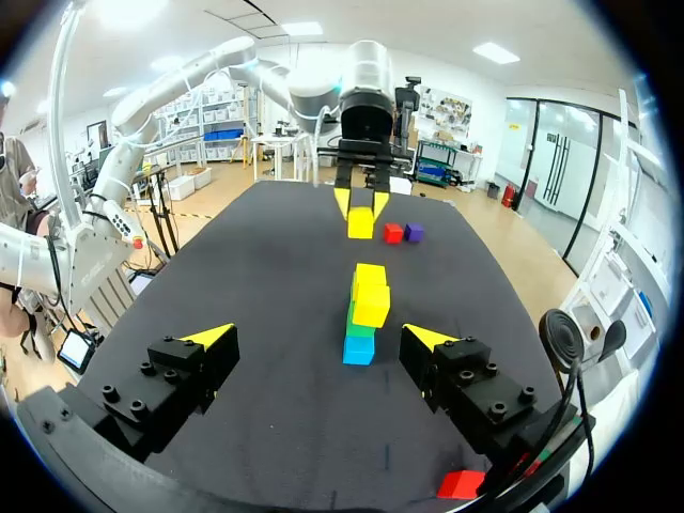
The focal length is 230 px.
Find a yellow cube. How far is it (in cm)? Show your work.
Position in the image: (359, 223)
Endpoints: (360, 206), (360, 238)
Span in the image = 238 - 206 = 32 px
Real span ≈ 4.1 cm
Depth = focal length * real span / span in the image = 230 * 4.1 / 32 = 29.5 cm
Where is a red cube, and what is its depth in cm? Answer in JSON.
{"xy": [392, 230], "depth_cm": 44.0}
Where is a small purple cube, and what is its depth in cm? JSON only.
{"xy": [414, 232], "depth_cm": 45.0}
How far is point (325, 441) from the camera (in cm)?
15.3
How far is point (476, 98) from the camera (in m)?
3.076
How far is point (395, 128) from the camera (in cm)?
222.8
